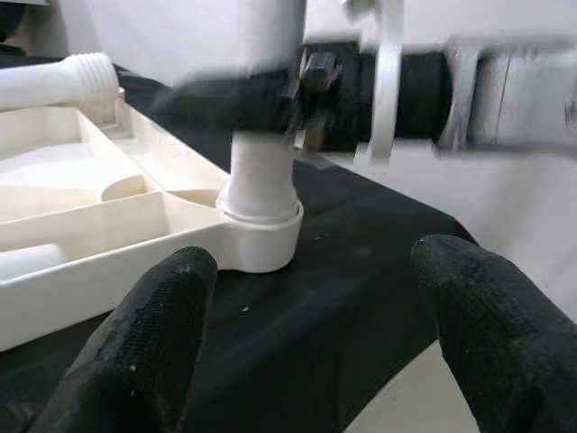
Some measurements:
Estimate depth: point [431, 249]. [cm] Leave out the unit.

9.2

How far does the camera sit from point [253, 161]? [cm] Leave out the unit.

21.7

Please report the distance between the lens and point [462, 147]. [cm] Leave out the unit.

18.0

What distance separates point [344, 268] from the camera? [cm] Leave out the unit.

26.5

